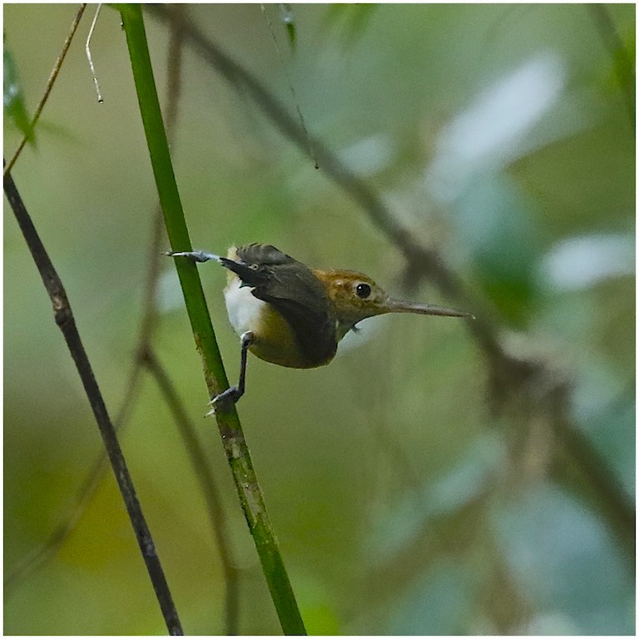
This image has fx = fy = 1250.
### What's the depth to the small bird? Answer in mm. Leave out the unit.
387

### What's the depth to the green plant stem at (205,329)? Answer in mm. Leave out the unit.
360

### What's the depth to the spot at pixel (59,141)? Answer in mm. Leave out the unit.
411

### What's the depth to the spot at pixel (92,56)? Answer in mm. Leave out the unit.
410

### What's the depth to the spot at pixel (68,241)? Answer in mm. Leave out the unit.
413

### What's the depth to the spot at pixel (398,516)? Answer in mm. Leave out the unit.
419

### Please give distance of the small bird at (297,308) from the green plant stem at (205,329). Answer in mm. Leave out the unit.
37

